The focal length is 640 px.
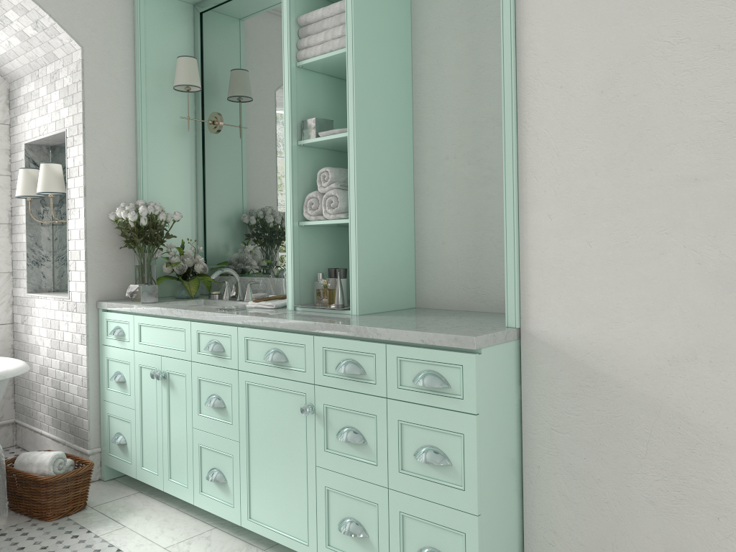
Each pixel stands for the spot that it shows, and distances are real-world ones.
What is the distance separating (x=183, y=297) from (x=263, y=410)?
1.45 metres

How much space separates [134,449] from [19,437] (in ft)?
5.26

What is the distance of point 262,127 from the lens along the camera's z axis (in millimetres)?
4075

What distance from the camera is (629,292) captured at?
215 centimetres

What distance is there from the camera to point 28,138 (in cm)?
458

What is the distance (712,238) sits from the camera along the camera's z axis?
198 cm

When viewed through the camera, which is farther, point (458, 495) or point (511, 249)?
point (511, 249)

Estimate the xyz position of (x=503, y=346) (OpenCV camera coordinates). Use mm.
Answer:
(500, 358, 2351)

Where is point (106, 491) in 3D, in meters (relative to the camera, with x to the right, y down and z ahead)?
(-1.59, 1.47, 3.86)

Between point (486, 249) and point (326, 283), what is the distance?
15.5ft

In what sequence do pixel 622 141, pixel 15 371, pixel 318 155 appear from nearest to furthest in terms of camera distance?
1. pixel 622 141
2. pixel 318 155
3. pixel 15 371

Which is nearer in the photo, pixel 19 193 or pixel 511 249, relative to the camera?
pixel 511 249

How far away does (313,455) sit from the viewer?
2.75 m

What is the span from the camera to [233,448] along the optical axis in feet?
10.3

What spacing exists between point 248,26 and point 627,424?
331 centimetres

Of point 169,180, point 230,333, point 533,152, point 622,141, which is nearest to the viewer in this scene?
point 622,141

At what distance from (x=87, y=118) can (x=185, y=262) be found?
109cm

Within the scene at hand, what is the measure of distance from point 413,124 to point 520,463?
172 cm

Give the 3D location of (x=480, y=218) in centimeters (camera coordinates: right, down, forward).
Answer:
(53, -15, 302)

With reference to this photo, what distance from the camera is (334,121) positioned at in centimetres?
349

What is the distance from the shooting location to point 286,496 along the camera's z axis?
113 inches

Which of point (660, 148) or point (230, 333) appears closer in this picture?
point (660, 148)

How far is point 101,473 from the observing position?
407 cm
